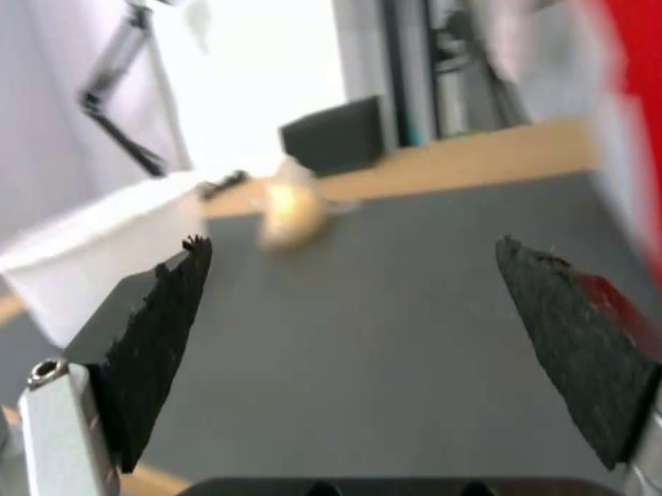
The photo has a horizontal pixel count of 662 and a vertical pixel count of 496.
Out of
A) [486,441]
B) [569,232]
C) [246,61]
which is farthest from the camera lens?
[246,61]

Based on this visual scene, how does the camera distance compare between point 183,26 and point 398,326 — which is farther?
point 183,26

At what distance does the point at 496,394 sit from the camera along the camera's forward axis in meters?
0.218

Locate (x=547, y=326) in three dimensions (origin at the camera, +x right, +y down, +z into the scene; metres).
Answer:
(0.062, 0.017, 0.099)

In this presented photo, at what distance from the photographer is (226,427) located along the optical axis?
0.258 m

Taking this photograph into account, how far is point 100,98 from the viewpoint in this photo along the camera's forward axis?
83.5 centimetres

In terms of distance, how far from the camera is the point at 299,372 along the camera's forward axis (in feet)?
0.937

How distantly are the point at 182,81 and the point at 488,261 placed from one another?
91.8 centimetres

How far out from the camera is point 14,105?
0.944 metres

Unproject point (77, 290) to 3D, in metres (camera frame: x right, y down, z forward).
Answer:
(-0.256, 0.033, 0.346)

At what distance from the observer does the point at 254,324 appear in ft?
1.187

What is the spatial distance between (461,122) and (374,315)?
5.466 ft

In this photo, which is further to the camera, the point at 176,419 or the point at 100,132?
the point at 100,132

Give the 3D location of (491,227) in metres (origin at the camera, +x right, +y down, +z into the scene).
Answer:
(0.180, -0.017, 0.390)

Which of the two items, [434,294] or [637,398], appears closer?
[637,398]

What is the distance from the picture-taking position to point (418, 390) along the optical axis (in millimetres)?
238

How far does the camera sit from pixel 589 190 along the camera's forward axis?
0.403 metres

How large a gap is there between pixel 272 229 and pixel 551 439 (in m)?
0.339

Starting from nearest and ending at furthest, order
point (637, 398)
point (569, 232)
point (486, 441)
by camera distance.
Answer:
point (637, 398) → point (486, 441) → point (569, 232)

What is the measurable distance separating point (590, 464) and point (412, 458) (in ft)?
0.282

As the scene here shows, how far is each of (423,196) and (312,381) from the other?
1.052 feet

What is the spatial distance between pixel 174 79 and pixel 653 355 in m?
1.102

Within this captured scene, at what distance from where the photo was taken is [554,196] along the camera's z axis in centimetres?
41.3
